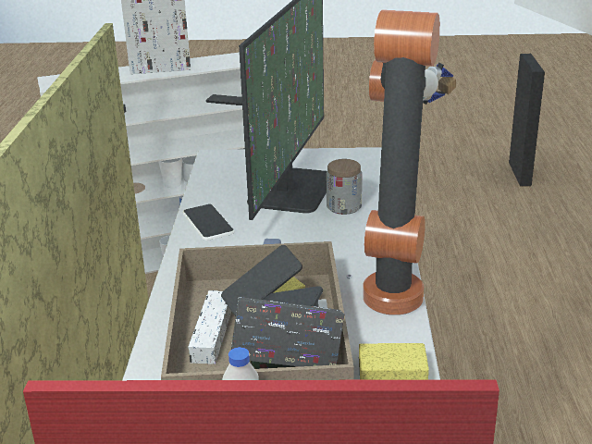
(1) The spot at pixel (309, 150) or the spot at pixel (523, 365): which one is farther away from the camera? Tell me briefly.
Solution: The spot at pixel (523, 365).
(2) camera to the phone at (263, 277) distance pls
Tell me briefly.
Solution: Maybe 1.51 meters.
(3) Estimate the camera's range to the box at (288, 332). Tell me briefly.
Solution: I'd estimate 1.34 meters.
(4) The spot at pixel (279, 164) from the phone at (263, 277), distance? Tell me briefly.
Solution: approx 0.45 meters
